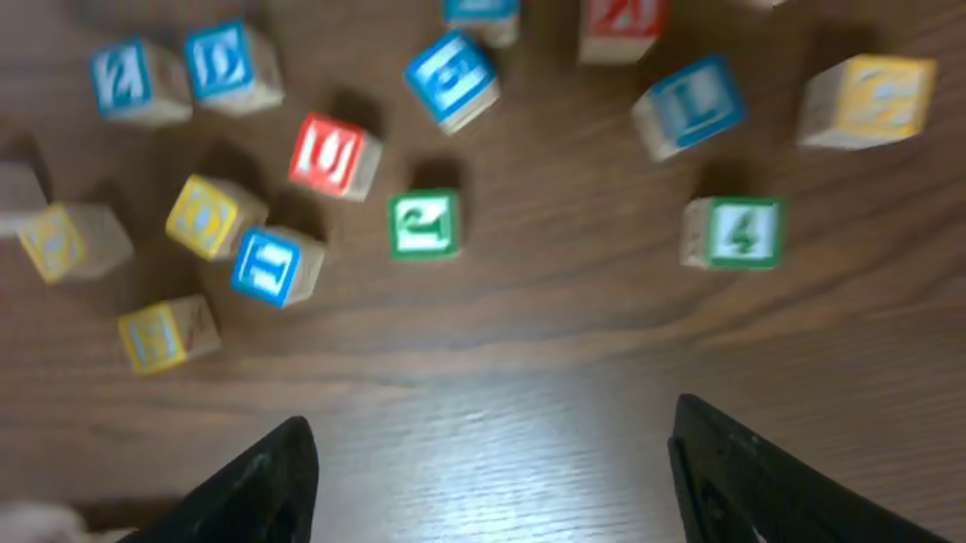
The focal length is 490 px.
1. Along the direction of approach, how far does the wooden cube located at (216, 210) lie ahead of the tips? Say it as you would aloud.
one hundred fifty-three millimetres
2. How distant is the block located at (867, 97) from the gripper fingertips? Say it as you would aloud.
two hundred eighteen millimetres
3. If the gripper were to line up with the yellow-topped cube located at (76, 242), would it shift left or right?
left
